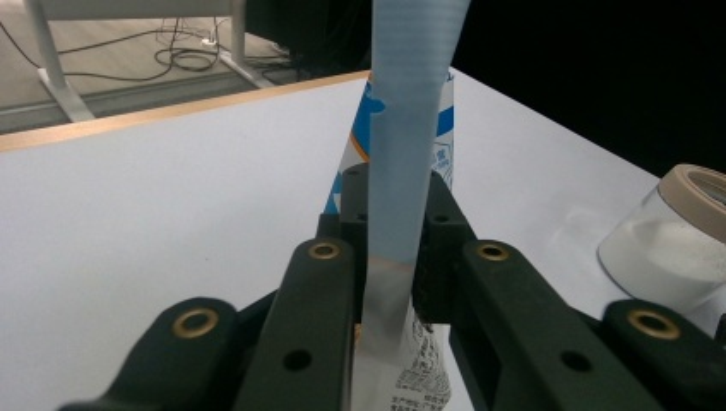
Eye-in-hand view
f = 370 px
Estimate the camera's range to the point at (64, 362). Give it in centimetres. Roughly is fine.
17 centimetres
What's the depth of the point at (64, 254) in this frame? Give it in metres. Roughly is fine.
0.20 metres
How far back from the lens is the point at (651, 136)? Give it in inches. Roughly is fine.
33 inches
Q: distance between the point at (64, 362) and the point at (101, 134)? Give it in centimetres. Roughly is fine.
19 centimetres
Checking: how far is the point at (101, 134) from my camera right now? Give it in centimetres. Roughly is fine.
29 centimetres
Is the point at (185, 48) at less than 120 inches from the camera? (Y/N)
Y
